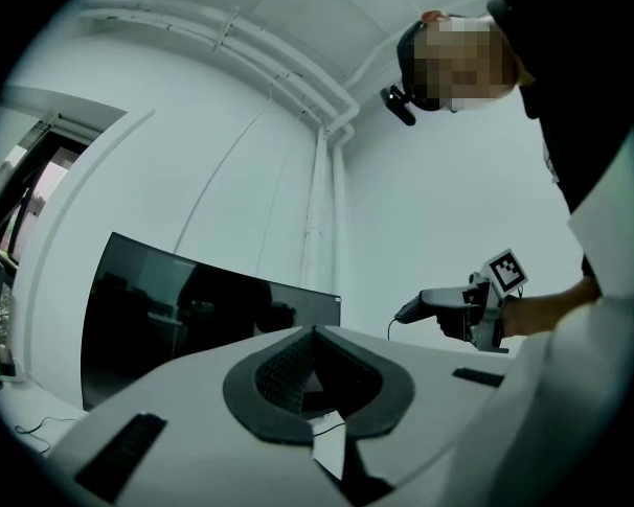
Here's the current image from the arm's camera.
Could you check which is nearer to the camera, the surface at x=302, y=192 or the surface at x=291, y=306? The surface at x=291, y=306.
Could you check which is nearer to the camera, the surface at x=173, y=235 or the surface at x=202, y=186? The surface at x=173, y=235.
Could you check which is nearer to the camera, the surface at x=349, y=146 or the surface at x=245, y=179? The surface at x=245, y=179.
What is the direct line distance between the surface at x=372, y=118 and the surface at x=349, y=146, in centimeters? 48.1 cm.
